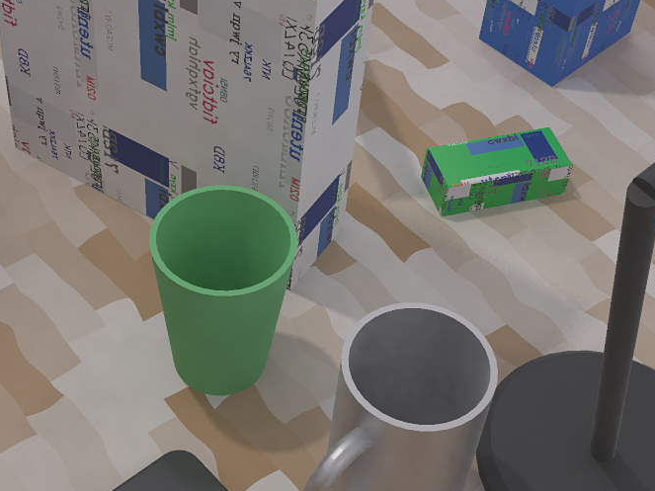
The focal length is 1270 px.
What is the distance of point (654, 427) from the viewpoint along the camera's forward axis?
0.617m

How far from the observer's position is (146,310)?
0.662 metres

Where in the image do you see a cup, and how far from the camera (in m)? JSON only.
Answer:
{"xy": [221, 258], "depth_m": 0.627}

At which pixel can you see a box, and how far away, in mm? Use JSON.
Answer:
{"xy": [495, 171], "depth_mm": 715}

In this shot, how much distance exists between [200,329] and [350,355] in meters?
0.080

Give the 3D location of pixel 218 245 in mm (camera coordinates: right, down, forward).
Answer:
(-53, 0, 621)

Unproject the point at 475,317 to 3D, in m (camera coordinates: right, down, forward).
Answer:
(0.079, 0.038, 0.677)

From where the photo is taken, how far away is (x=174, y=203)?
0.590m

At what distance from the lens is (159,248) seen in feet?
1.919

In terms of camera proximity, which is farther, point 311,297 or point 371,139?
point 371,139

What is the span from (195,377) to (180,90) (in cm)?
14.0

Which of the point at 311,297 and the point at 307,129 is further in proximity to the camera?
the point at 311,297

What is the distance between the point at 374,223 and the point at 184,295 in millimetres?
180

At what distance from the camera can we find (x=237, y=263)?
2.062 feet

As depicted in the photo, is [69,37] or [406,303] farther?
[69,37]

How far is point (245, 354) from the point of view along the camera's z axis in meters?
0.603

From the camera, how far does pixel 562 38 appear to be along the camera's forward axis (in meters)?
0.776

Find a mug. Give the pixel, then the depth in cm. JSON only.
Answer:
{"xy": [390, 454], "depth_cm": 52.2}

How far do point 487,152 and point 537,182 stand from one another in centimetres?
3.4

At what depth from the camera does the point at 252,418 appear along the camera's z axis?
2.046 ft
